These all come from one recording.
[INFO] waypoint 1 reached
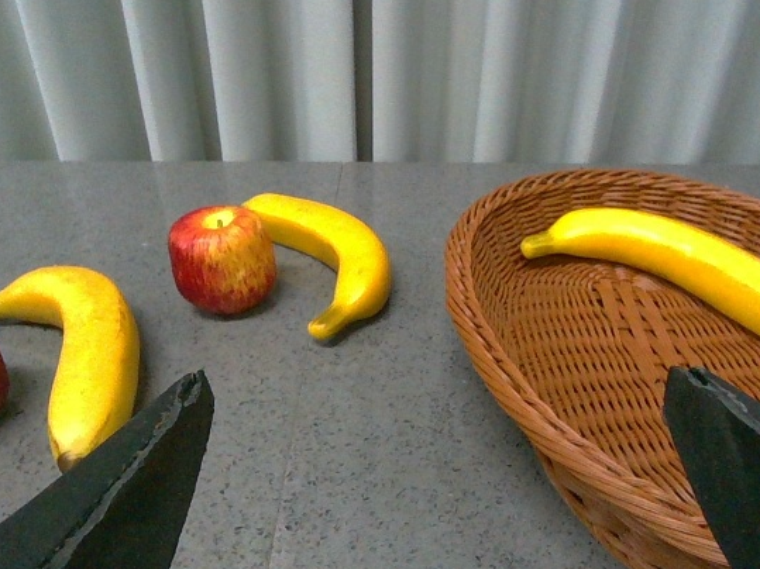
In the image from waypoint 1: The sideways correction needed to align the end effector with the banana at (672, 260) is 0.191 meters to the right.
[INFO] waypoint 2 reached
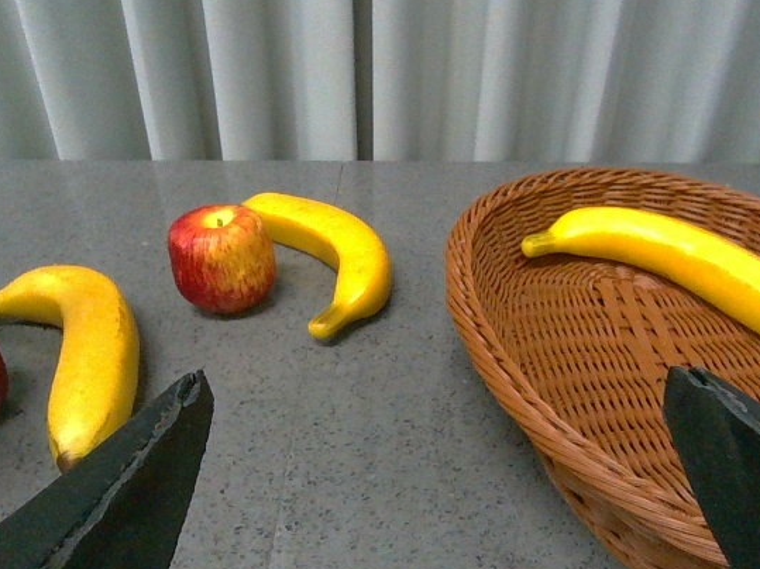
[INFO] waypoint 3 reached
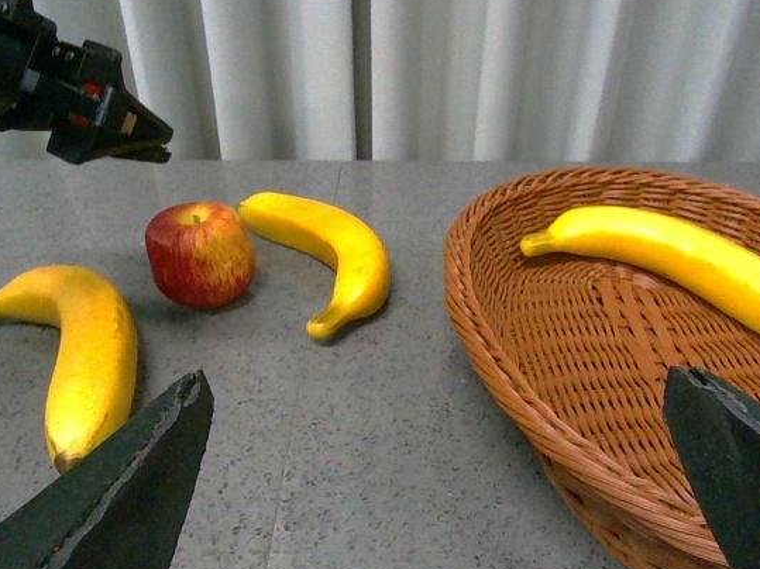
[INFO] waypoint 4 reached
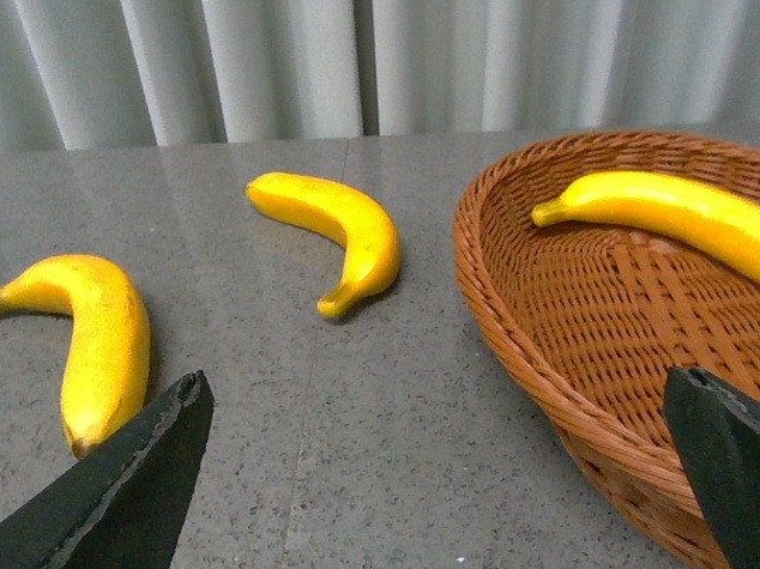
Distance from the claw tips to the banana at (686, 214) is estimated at 0.334 meters.
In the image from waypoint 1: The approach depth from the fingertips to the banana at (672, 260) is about 0.251 meters.
